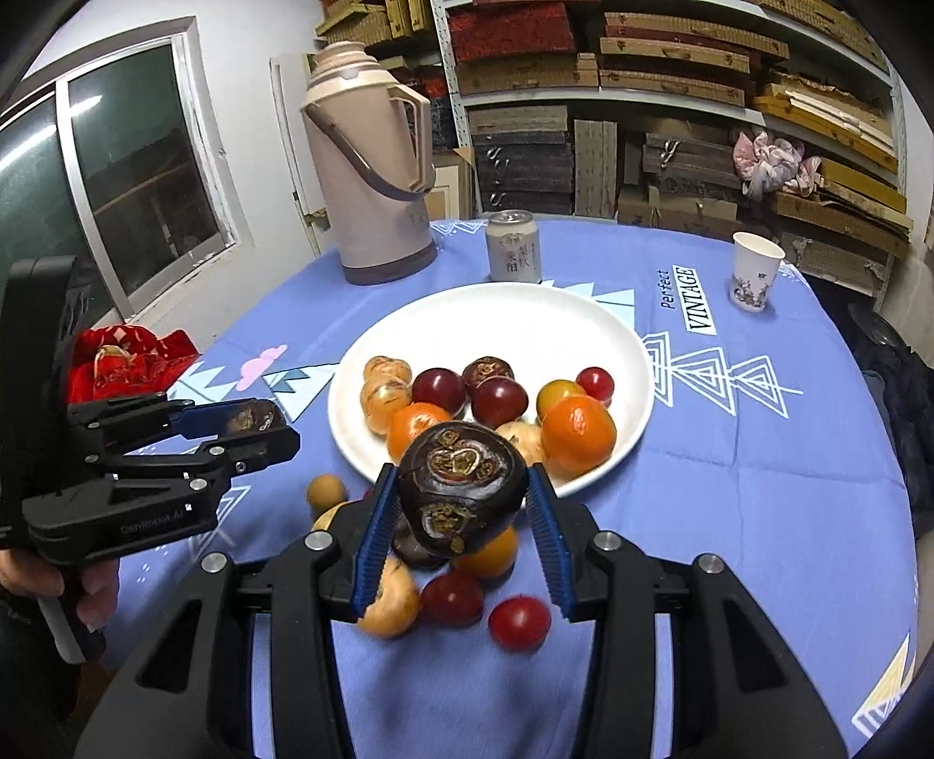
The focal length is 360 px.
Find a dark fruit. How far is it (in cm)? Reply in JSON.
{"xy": [501, 399], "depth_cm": 23.6}
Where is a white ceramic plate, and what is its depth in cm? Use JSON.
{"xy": [549, 333], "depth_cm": 33.7}
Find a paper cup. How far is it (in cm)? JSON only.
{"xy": [757, 257], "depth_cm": 28.4}
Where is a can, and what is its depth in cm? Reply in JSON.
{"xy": [513, 251], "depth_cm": 39.2}
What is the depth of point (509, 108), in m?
1.052
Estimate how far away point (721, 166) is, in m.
0.825
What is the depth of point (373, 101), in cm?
35.5
